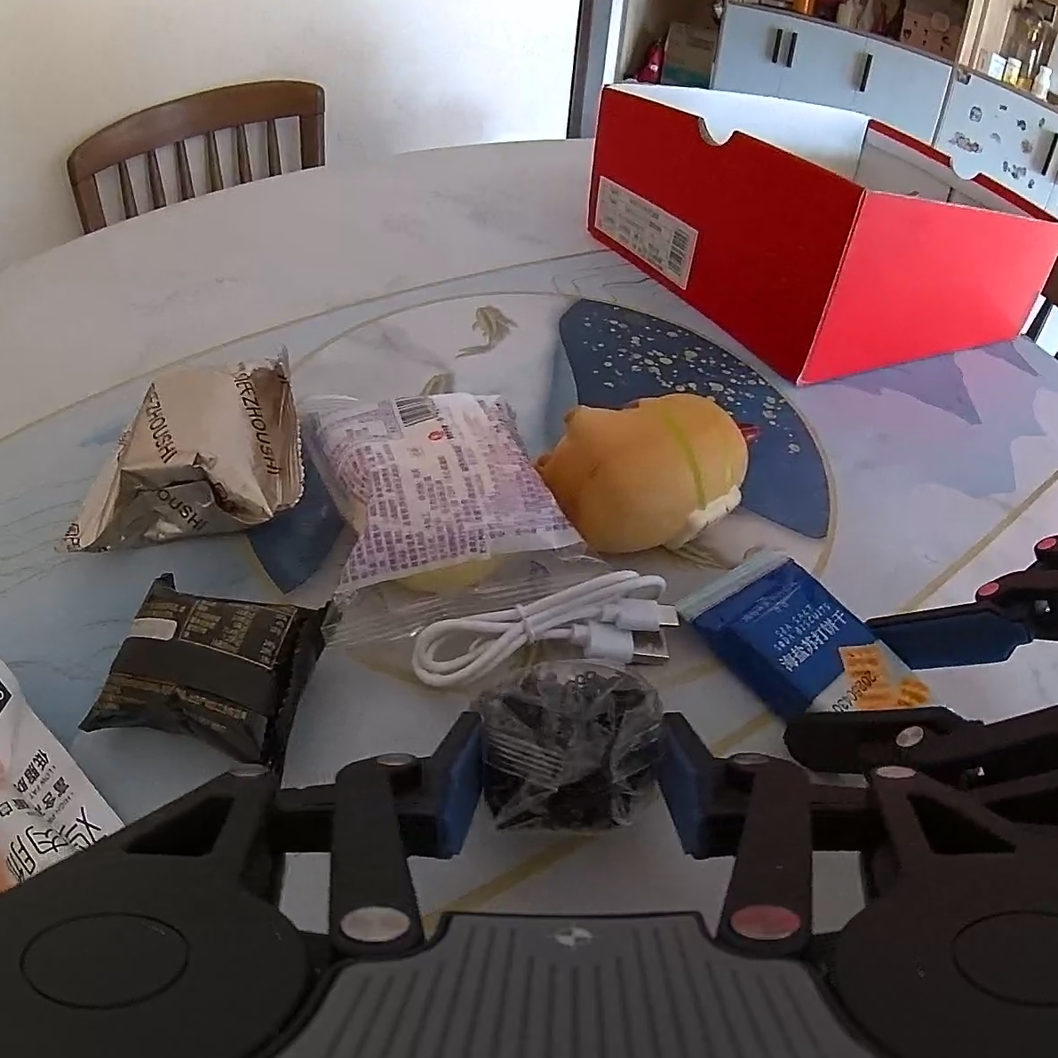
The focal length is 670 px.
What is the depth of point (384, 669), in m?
0.186
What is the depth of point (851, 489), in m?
0.263
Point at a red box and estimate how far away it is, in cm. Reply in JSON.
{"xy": [812, 231], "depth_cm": 26.2}
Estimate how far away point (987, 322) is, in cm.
36.1
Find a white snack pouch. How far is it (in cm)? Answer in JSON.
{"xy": [437, 484], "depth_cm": 17.8}
